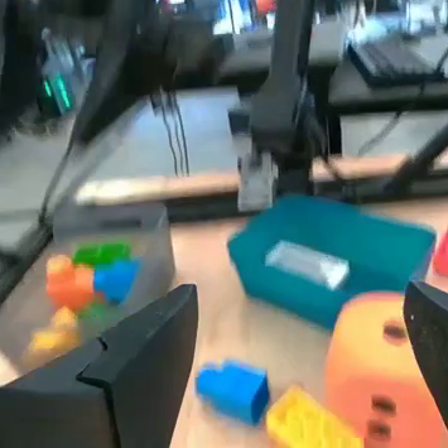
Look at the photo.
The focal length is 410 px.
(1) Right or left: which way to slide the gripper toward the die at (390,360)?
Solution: Right.
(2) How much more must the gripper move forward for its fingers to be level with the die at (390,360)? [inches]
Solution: 4.6 in.
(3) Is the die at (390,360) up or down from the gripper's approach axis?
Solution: Down.
